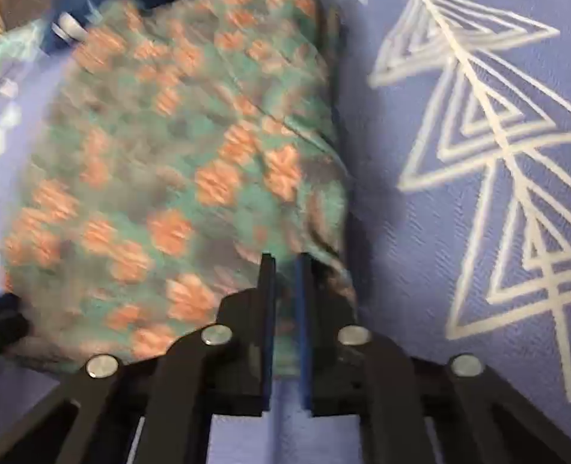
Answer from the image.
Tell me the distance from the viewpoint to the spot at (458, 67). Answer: 14.3 cm
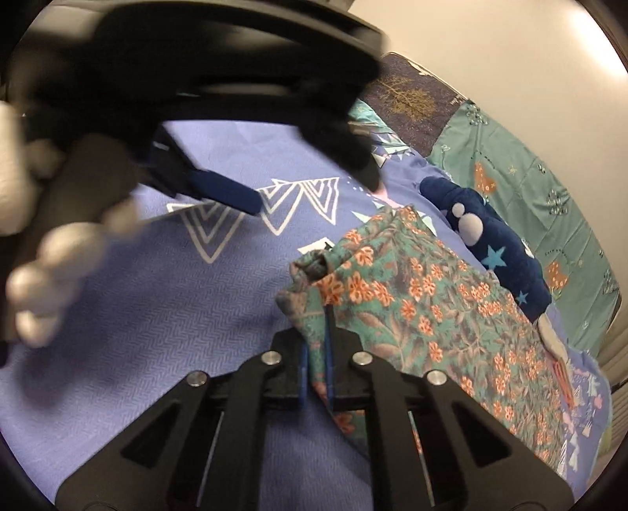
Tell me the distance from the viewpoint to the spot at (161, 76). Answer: 4.0 cm
